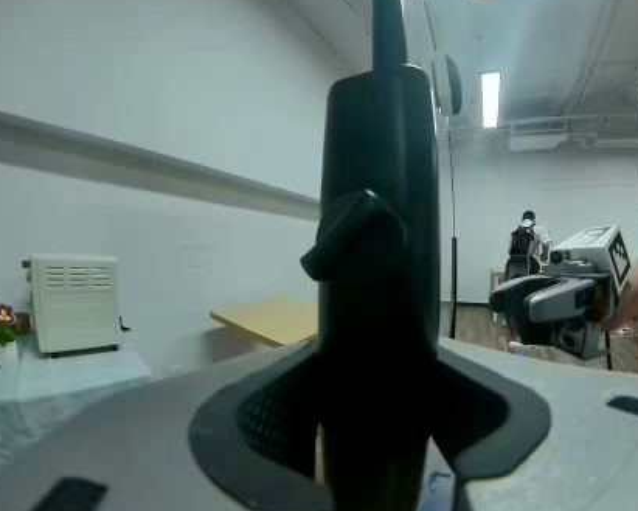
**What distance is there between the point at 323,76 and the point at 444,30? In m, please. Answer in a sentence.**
The vector from the point at 323,76 to the point at 444,30 has a length of 1.47 metres.

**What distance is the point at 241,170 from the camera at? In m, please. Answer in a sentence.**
The camera sees the point at 241,170 at a depth of 1.42 metres.

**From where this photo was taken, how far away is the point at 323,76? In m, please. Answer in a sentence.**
The camera sees the point at 323,76 at a depth of 1.90 metres.

